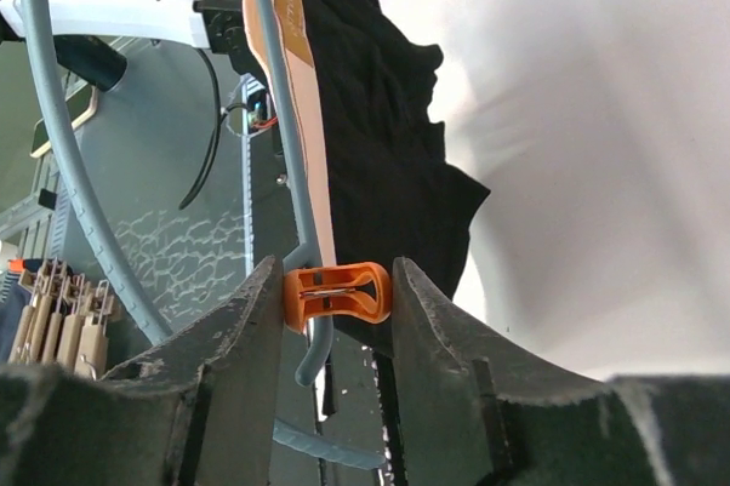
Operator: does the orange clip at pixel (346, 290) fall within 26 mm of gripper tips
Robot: Yep
